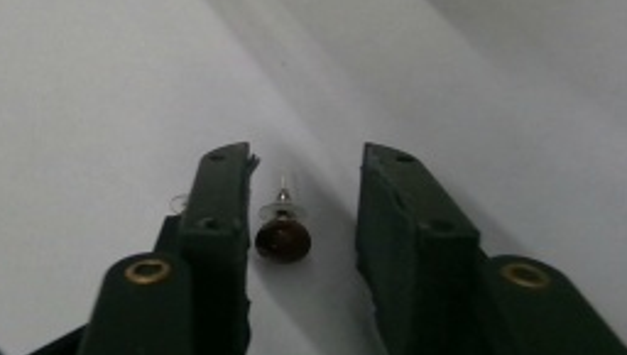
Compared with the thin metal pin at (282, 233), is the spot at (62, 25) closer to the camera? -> No.
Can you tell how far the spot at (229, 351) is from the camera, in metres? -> I'd estimate 0.07 metres.
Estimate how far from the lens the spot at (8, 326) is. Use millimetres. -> The camera is 115 millimetres from the spot at (8, 326).
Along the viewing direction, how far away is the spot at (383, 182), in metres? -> About 0.09 metres.
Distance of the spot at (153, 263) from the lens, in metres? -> I'd say 0.07 metres.
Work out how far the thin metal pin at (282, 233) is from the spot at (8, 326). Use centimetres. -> Estimated: 7 centimetres.
